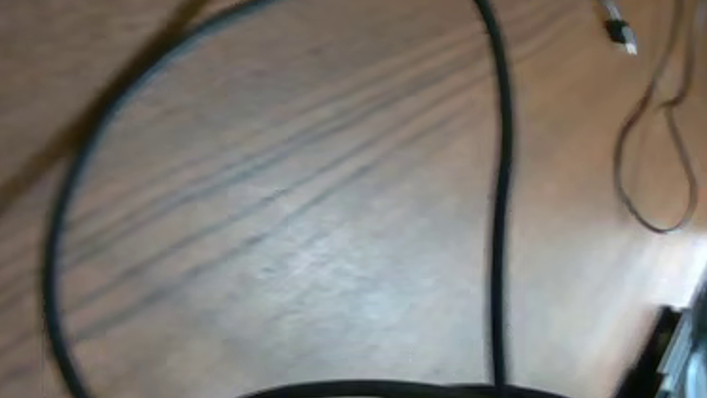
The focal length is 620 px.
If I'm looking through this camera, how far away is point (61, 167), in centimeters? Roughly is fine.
It's about 16 cm away.
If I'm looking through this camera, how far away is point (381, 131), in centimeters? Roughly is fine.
It's about 25 cm away.
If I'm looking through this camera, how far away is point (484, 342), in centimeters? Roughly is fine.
It's about 32 cm away.
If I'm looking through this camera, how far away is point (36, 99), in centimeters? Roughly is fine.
It's about 15 cm away.
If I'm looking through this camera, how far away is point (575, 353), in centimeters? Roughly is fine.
It's about 41 cm away.
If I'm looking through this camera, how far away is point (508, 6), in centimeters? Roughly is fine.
It's about 32 cm away.
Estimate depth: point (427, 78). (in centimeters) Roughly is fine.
Looks like 27 cm.
